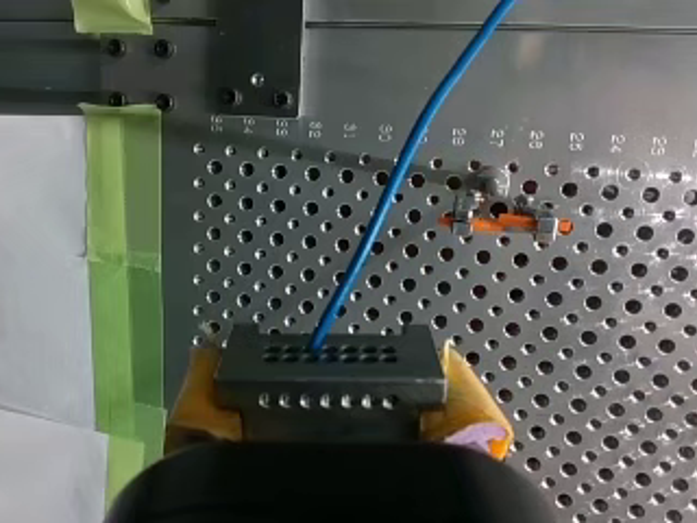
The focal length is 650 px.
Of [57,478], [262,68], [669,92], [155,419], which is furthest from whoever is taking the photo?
[57,478]

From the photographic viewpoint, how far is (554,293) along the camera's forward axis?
0.371m

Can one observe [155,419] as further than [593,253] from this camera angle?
Yes

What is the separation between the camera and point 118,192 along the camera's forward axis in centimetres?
40.2

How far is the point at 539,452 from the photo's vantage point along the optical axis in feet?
1.268

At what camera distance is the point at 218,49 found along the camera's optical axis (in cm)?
37.2

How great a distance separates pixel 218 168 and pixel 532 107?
0.592 ft

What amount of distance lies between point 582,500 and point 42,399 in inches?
13.98

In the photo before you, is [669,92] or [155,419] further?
[155,419]

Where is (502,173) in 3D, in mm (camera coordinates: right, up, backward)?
(82, 47, -359)

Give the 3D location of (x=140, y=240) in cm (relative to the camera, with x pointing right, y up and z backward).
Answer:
(-13.0, 1.3, -40.6)

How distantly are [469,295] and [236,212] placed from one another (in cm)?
14.5

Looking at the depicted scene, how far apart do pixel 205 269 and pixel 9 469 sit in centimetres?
22.4

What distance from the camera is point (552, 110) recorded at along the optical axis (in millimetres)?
350

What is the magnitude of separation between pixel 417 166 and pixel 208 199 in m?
0.126

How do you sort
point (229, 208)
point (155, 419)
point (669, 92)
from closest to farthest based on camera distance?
point (669, 92), point (229, 208), point (155, 419)

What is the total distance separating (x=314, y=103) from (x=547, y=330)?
184 mm

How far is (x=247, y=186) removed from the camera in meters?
0.387

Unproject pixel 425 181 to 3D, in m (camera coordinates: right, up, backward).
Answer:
(0.043, 0.044, -0.369)

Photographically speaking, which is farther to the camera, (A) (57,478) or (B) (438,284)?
(A) (57,478)

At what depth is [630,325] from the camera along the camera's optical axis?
36.4 cm

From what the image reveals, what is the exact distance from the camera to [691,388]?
366 mm

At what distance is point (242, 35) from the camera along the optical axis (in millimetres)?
367
